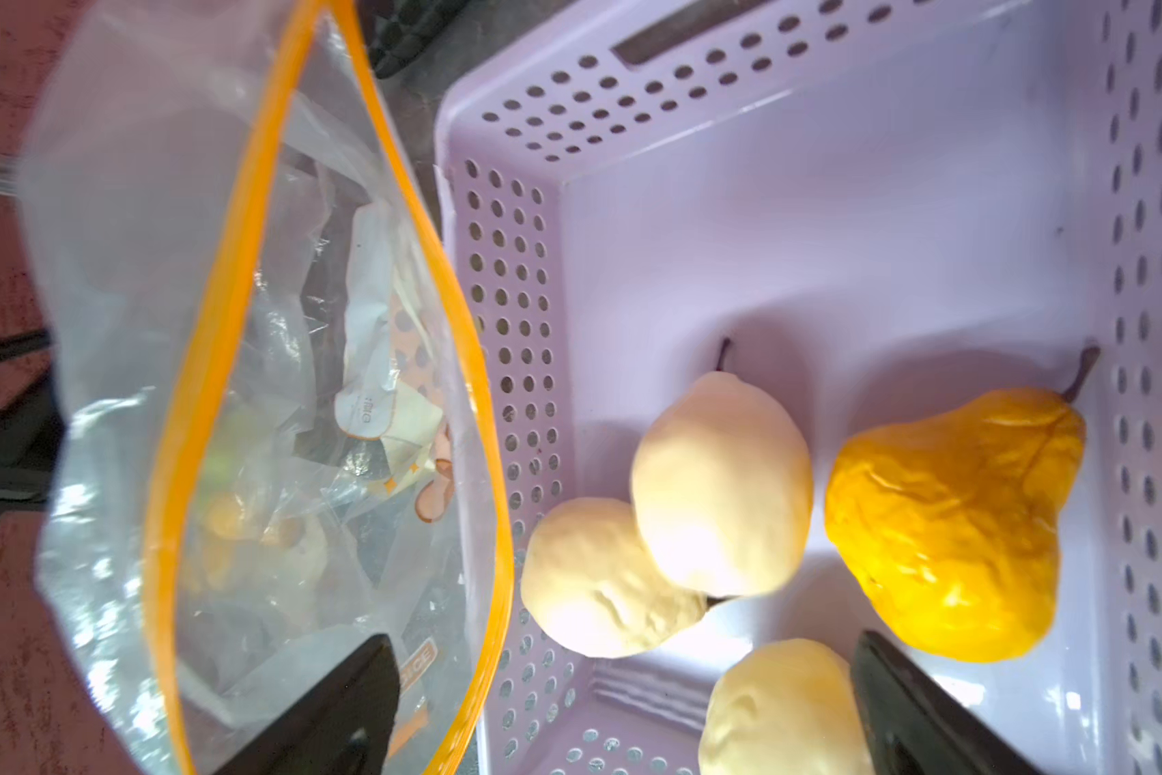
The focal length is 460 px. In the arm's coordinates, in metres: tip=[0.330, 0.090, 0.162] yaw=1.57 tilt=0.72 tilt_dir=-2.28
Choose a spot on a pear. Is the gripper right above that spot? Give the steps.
Pear: pixel (950, 490)
Where the gripper would land: (759, 546)
Gap right in the picture ≈ 0.058 m
Gap up in the picture ≈ 0.024 m
Picture right, in the arm's axes = (cos(yaw), sin(yaw)) = (cos(1.57), sin(1.57)) = (0.001, 1.000)
Picture up, in the arm's axes = (-sin(yaw), cos(yaw)) = (-1.000, 0.001)
Move = gap right × picture right + gap up × picture up = 0.058 × (0.001, 1.000) + 0.024 × (-1.000, 0.001) = (-0.024, 0.058) m
Target = tip + move = (0.330, 0.090) + (-0.024, 0.058) = (0.306, 0.148) m
Length of the move = √((-0.024)² + 0.058²) = 0.063 m
Lined up (within 0.02 m)? 0.063 ≥ 0.02, so no
